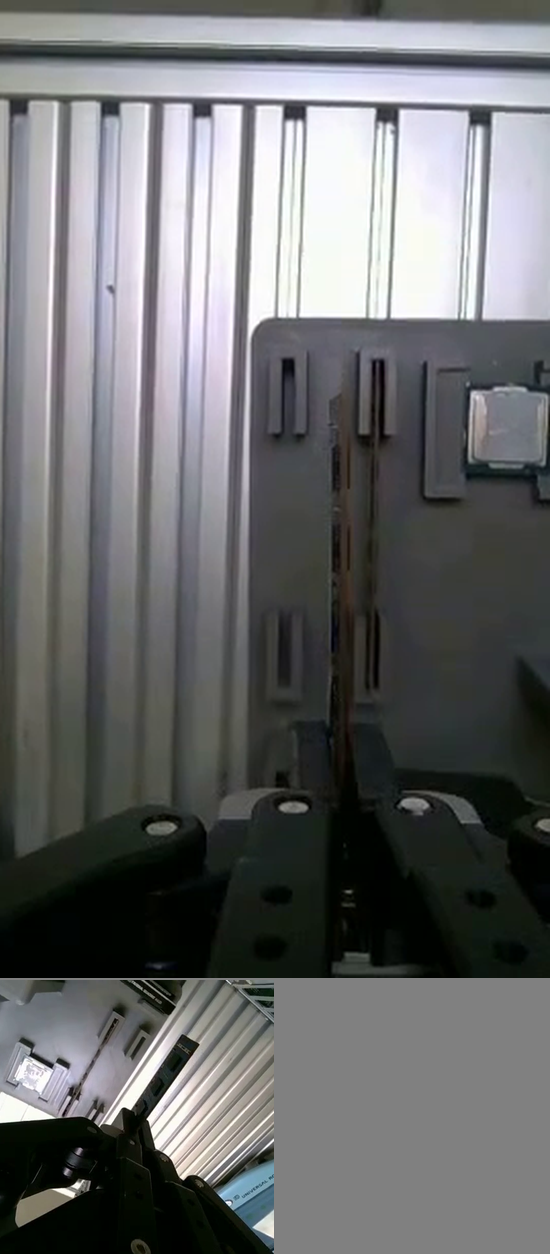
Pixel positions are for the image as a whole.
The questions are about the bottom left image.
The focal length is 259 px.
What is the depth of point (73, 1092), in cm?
33.4
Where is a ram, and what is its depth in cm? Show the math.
Pixel: (168, 1071)
Endpoints: (137, 1114), (190, 1039)
Size in pixels = √((190 − 137)² + (1114 − 1039)²) = 92 px
Actual size ≈ 4.9 cm
Distance from the camera = focal length × actual size / size in pixels = 259 × 4.9 / 92 = 13.8 cm
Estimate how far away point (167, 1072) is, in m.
0.136
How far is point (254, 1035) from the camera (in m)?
0.315
